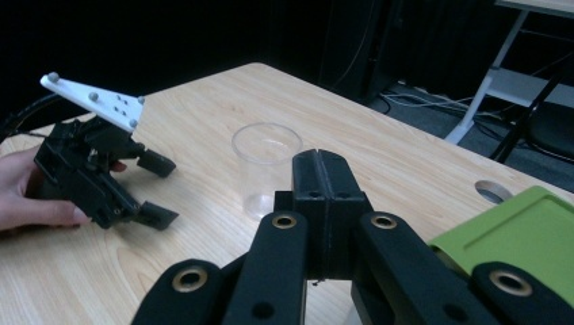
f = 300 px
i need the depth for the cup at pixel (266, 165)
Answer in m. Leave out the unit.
0.268
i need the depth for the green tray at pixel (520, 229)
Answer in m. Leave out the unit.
0.187
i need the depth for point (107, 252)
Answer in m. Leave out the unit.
0.286
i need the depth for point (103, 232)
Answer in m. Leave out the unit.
0.304
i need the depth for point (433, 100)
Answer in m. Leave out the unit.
2.079
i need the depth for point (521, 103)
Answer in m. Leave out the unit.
1.555
